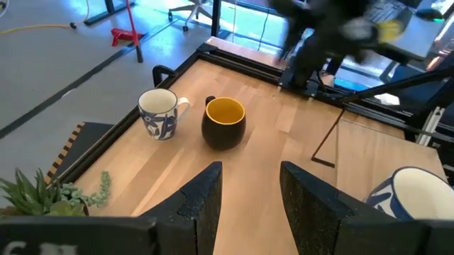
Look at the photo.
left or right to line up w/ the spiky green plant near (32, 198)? Left.
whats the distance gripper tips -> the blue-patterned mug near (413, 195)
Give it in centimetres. 26.6 centimetres.
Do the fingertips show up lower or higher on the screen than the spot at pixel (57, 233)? Higher.
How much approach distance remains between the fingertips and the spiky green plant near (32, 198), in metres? 0.189 metres.
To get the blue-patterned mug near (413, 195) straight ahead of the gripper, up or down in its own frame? Down.
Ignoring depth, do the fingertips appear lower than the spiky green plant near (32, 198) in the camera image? No.
